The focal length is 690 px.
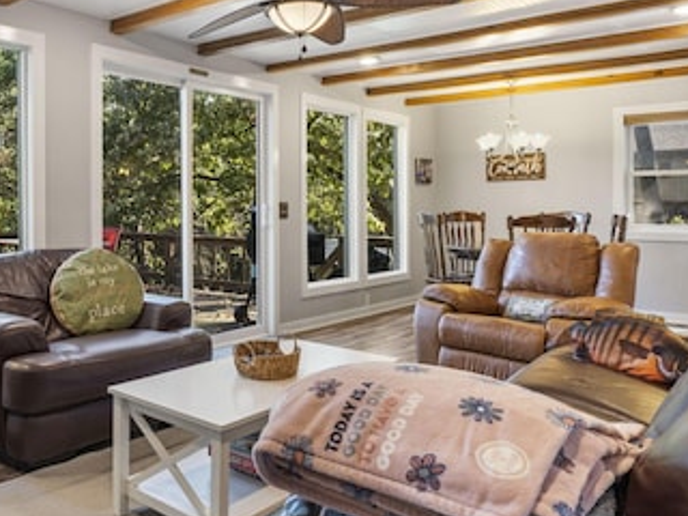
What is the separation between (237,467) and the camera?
2741mm

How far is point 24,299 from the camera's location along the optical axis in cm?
336

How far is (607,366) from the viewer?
2.93 metres

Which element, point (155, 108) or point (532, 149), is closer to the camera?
point (155, 108)

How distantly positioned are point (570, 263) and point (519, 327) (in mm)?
687

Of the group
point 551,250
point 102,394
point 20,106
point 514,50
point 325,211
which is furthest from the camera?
point 325,211

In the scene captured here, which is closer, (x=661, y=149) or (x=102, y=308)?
(x=102, y=308)

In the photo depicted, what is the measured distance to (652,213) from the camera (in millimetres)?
7356

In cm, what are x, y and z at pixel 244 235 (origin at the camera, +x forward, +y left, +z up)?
(588, 88, 20)

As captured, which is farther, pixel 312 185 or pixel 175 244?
pixel 312 185

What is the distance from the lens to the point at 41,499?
258cm

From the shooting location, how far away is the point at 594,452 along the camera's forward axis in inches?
41.5

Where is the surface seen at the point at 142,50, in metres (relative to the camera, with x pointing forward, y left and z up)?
(4.61, 1.41, 1.46)

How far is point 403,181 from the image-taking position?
793cm

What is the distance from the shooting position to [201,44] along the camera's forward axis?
5.06 metres

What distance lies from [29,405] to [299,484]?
6.98 ft

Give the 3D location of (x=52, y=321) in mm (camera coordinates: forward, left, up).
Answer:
(3450, 1535, -340)

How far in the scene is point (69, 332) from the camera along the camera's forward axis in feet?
11.2

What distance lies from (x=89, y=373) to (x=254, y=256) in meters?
3.01

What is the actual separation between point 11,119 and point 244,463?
8.40 ft

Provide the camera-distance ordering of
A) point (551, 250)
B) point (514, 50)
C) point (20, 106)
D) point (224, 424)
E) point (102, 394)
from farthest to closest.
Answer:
point (514, 50) > point (551, 250) > point (20, 106) > point (102, 394) > point (224, 424)

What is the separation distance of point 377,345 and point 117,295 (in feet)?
8.75

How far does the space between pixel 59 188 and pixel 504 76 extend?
4458 millimetres
